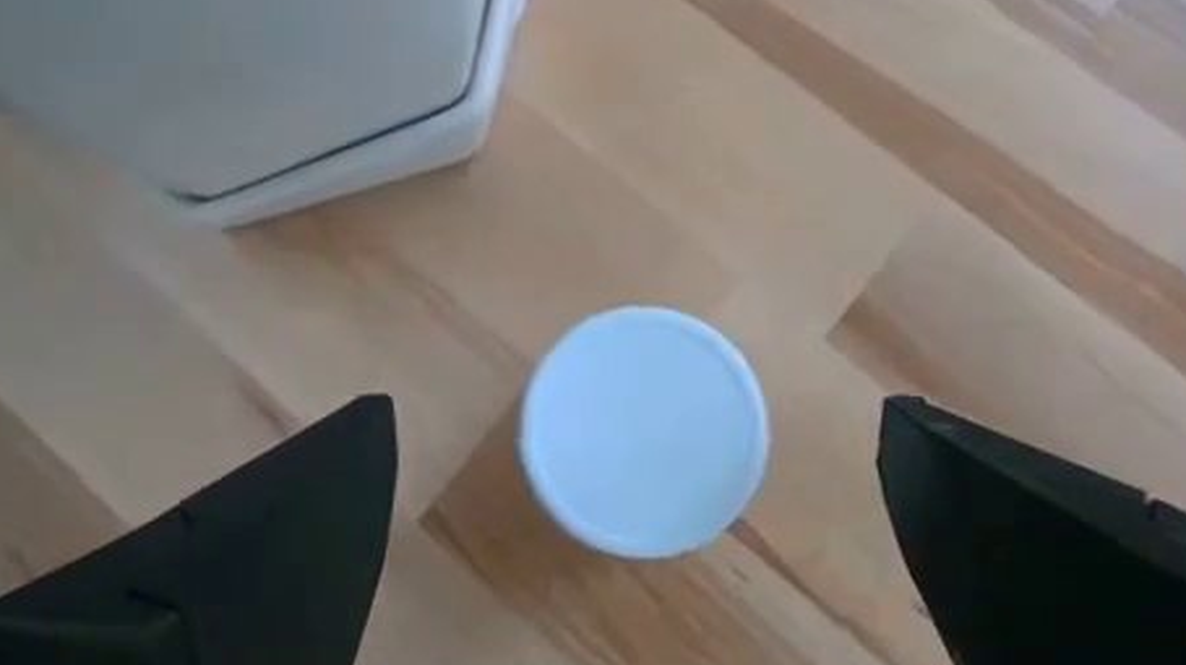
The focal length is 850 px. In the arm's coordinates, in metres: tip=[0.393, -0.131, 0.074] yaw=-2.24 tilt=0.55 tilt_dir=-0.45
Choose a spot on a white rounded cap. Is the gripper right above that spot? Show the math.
White rounded cap: pixel (645, 421)
Going straight down, the gripper lands at: (657, 428)
Offset right in the picture ≈ -0.002 m
Offset up in the picture ≈ 0.001 m
Picture right, in the arm's axes = (cos(yaw), sin(yaw)) = (cos(-2.24), sin(-2.24)) = (-0.620, -0.784)
Picture up, in the arm's axes = (-sin(yaw), cos(yaw)) = (0.784, -0.620)
Move = offset right · picture right + offset up · picture up = -0.002 · (-0.620, -0.784) + 0.001 · (0.784, -0.620) = (0.002, 0.001) m
New position = tip + move = (0.393, -0.131) + (0.002, 0.001) = (0.395, -0.130) m
Length of the move = √(0.002² + 0.001²) = 0.002 m
Lined up (within 0.02 m)? 0.002 < 0.02, so yes
